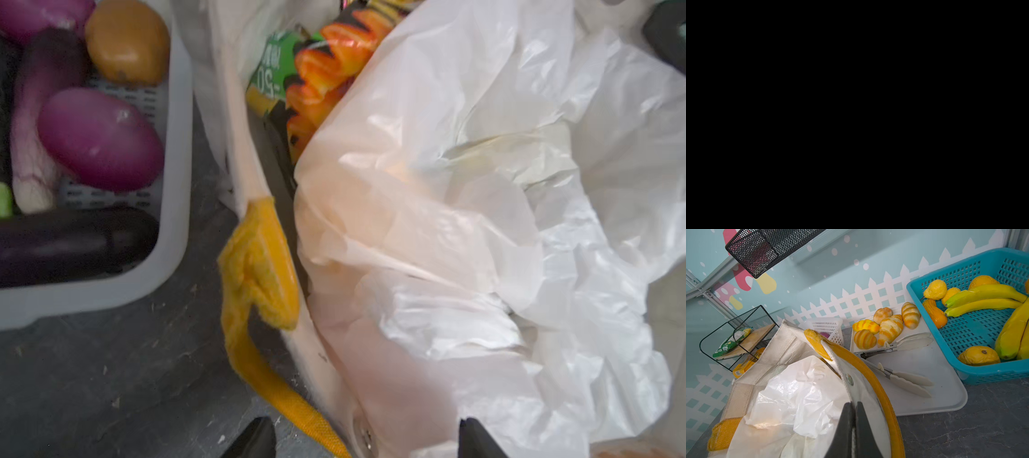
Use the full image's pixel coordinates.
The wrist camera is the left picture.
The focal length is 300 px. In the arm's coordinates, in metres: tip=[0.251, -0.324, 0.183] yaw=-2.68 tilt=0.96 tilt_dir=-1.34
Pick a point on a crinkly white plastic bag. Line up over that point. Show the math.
Crinkly white plastic bag: pixel (535, 188)
Going straight down, the gripper lands at: (294, 429)
Offset right in the picture ≈ 0.085 m
Offset up in the picture ≈ 0.099 m
Picture right, in the arm's axes = (cos(yaw), sin(yaw)) = (cos(-2.68), sin(-2.68)) = (-0.895, -0.445)
Picture up, in the arm's axes = (-sin(yaw), cos(yaw)) = (0.445, -0.895)
Move = offset right × picture right + offset up × picture up = 0.085 × (-0.895, -0.445) + 0.099 × (0.445, -0.895) = (-0.032, -0.126) m
Target = tip + move = (0.251, -0.324) + (-0.032, -0.126) = (0.219, -0.450) m
Distance to move = √((-0.032)² + (-0.126)²) = 0.130 m
Already lined up (within 0.02 m)? 0.130 ≥ 0.02, so no
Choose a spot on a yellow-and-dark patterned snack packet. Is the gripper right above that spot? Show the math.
Yellow-and-dark patterned snack packet: pixel (328, 70)
Going straight down, the gripper lands at: (294, 429)
Offset right in the picture ≈ -0.020 m (as if seen from straight overhead; perspective puts the point's pixel right of the landing spot)
Offset up in the picture ≈ 0.133 m
Picture right, in the arm's axes = (cos(yaw), sin(yaw)) = (cos(-2.68), sin(-2.68)) = (-0.895, -0.445)
Picture up, in the arm's axes = (-sin(yaw), cos(yaw)) = (0.445, -0.895)
Move = offset right × picture right + offset up × picture up = -0.020 × (-0.895, -0.445) + 0.133 × (0.445, -0.895) = (0.077, -0.110) m
Target = tip + move = (0.251, -0.324) + (0.077, -0.110) = (0.328, -0.434) m
Distance to move = √(0.077² + (-0.110)²) = 0.134 m
Lined up (within 0.02 m)? 0.134 ≥ 0.02, so no
